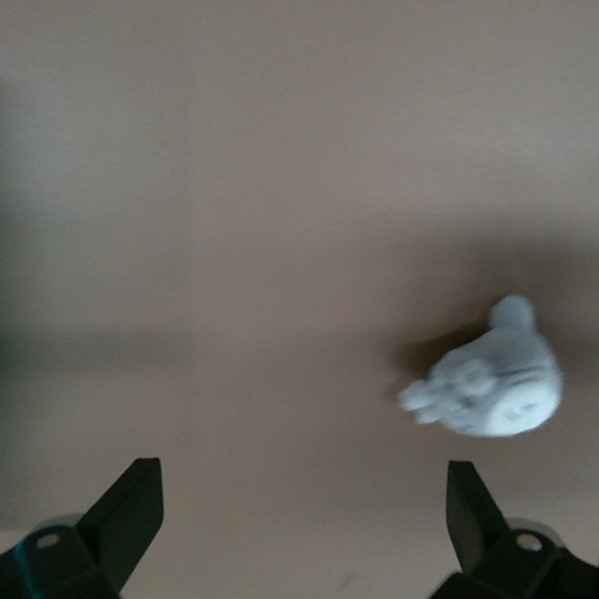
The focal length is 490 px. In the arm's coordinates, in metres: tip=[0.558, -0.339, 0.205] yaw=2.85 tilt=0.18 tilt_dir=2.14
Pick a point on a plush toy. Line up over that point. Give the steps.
Plush toy: at (496, 387)
Where the gripper would land: (283, 332)
Offset right in the image ≈ 0.142 m
Offset up in the image ≈ -0.031 m
Image right, in the arm's axes = (cos(yaw), sin(yaw)) = (cos(2.85), sin(2.85)) = (-0.958, 0.287)
Image up, in the arm's axes = (-sin(yaw), cos(yaw)) = (-0.287, -0.958)
Move = offset right × image right + offset up × image up = 0.142 × (-0.958, 0.287) + (-0.031) × (-0.287, -0.958) = (-0.127, 0.070) m
Target = tip + move = (0.558, -0.339) + (-0.127, 0.070) = (0.431, -0.269) m
Distance to move = √((-0.127)² + 0.070²) = 0.145 m
Lined up already (within 0.02 m)? 0.145 ≥ 0.02, so no
